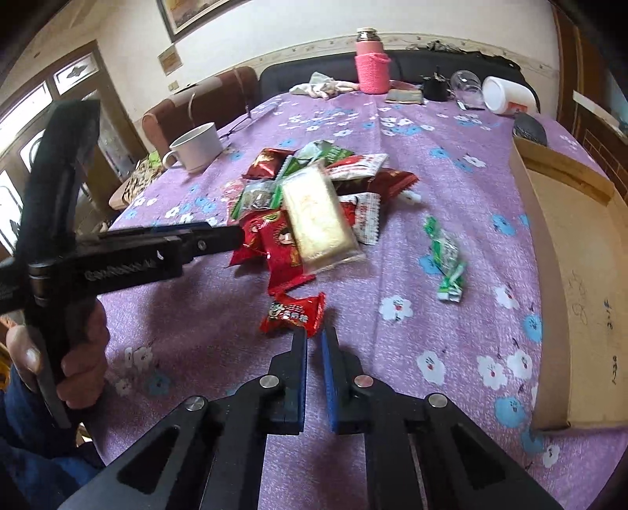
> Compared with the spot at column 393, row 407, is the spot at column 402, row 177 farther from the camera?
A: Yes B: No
A
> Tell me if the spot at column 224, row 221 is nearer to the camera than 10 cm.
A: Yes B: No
B
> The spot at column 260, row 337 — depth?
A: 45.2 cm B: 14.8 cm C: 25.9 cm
B
